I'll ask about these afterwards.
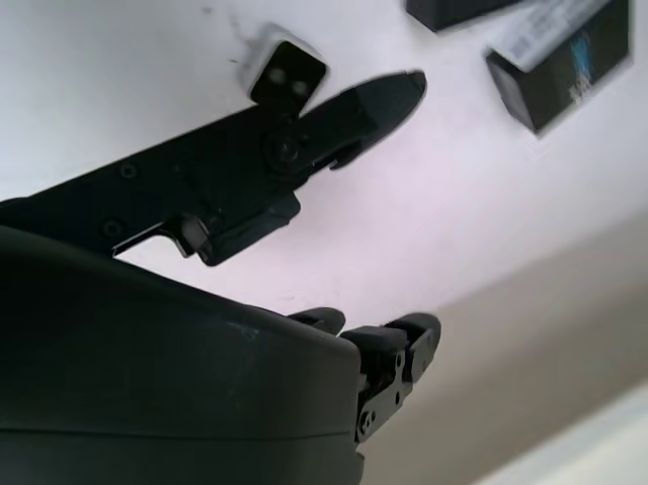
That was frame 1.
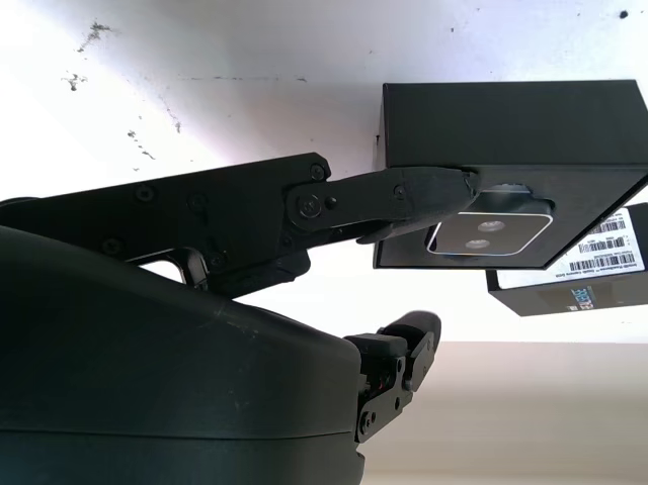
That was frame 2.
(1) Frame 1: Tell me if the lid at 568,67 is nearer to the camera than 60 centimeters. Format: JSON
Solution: {"result": true}
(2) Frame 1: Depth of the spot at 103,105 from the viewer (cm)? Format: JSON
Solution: {"result_cm": 22.3}
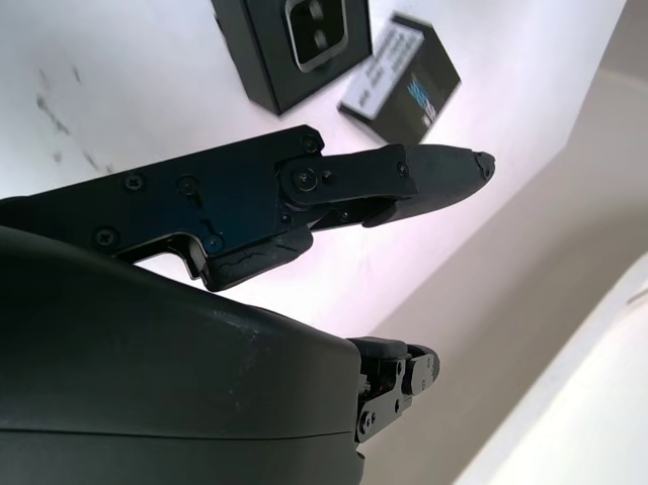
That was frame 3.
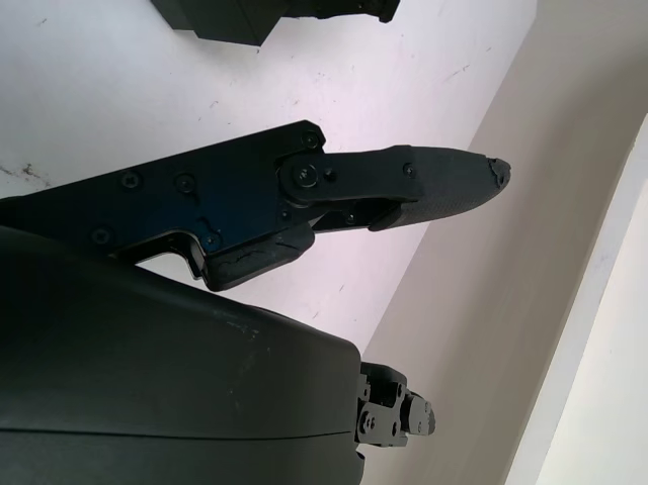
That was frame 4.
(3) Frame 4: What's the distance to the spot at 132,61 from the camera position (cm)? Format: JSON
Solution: {"result_cm": 20.8}
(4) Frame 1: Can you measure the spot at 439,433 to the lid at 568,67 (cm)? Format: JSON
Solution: {"result_cm": 45.4}
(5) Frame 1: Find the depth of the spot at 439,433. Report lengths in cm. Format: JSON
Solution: {"result_cm": 53.0}
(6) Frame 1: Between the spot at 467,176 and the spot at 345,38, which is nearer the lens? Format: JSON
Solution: {"result": "spot at 345,38"}
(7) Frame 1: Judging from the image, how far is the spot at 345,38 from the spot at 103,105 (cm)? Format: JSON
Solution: {"result_cm": 15.0}
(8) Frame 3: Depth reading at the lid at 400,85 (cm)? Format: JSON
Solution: {"result_cm": 32.1}
